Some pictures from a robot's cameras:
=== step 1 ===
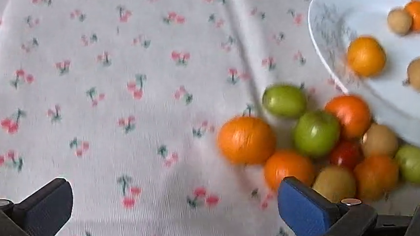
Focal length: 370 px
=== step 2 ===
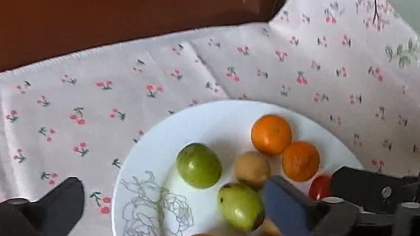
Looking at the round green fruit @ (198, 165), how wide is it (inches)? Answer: 1.4 inches
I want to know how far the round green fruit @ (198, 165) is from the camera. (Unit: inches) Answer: 9.7 inches
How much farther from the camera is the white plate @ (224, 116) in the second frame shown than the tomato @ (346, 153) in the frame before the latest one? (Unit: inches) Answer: 3.5 inches
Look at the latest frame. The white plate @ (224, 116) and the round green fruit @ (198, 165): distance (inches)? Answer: 2.6 inches
